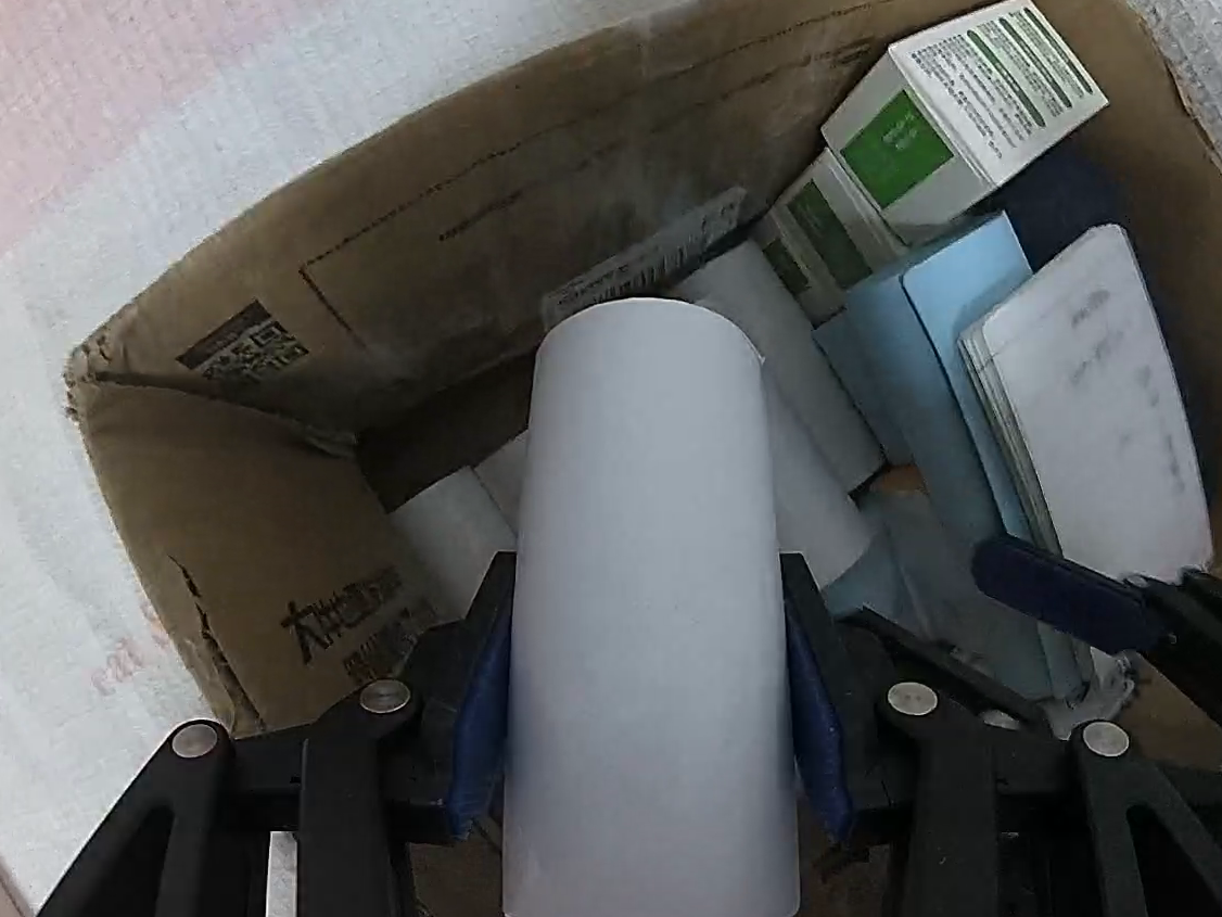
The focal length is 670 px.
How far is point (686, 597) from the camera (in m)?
0.093
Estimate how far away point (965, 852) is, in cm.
5.2
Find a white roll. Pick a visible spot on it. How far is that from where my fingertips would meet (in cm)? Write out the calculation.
Where the fingertips would meet: at (662, 577), depth ≈ 13.1 cm
White roll: at (651, 613), depth ≈ 9.2 cm
Ahead = object depth - fingertip depth = 9.2 - 13.1 = -3.9 cm
Right of the fingertips ≈ -0.2 cm
Down from the fingertips ≈ -0.5 cm
Distance = √(ahead² + right² + down²) = √((-3.9)² + (-0.2)² + (-0.5)²) = 3.9 cm
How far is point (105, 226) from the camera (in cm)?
24.9
